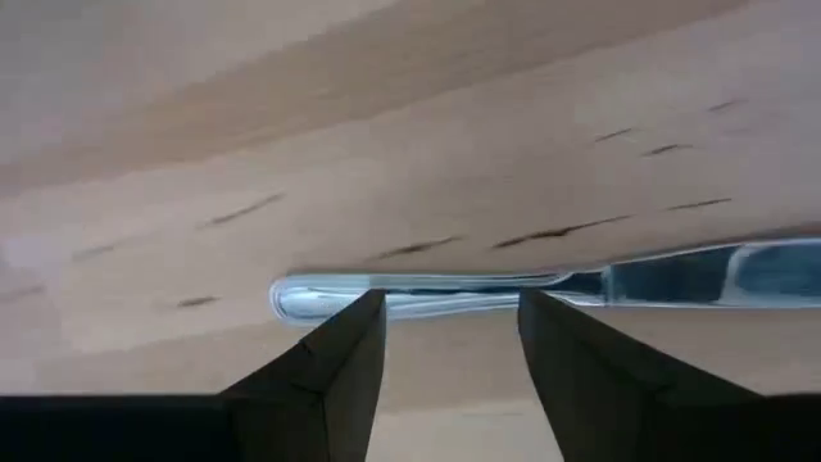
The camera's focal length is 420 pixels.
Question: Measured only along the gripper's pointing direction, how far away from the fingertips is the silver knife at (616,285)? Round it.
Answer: 2 cm

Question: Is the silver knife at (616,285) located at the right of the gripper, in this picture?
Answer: yes

